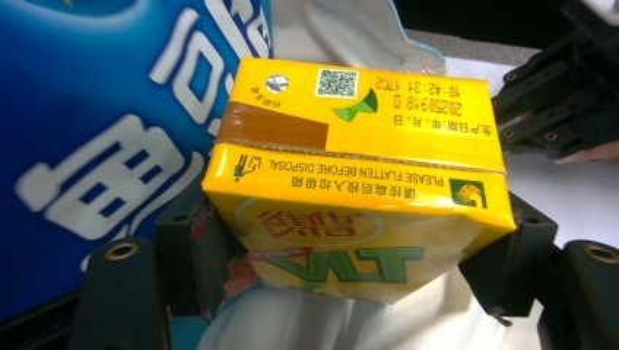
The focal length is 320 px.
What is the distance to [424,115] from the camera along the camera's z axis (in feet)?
0.253

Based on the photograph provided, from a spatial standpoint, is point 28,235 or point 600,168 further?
point 600,168

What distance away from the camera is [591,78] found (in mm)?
173

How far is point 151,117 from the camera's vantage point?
3.21 inches

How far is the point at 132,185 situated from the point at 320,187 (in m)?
0.052

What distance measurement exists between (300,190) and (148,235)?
5.3 cm

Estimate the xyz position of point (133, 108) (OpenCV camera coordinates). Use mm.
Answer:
(-43, -16, 77)

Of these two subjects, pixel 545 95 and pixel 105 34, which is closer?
pixel 105 34

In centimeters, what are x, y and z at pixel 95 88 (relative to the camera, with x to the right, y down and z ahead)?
(-4.6, -1.9, 6.8)

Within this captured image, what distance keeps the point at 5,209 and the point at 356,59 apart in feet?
0.628

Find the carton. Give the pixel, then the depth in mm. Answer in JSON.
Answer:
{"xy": [358, 181], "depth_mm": 71}

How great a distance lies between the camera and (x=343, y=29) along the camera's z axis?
20.3 cm

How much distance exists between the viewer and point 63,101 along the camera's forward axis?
2.50 inches

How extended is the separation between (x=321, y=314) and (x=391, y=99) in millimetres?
157

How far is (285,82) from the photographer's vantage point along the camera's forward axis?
0.081 meters

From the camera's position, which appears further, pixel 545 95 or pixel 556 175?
pixel 556 175

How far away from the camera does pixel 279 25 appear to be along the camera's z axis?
0.686 feet

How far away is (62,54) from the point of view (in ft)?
0.202
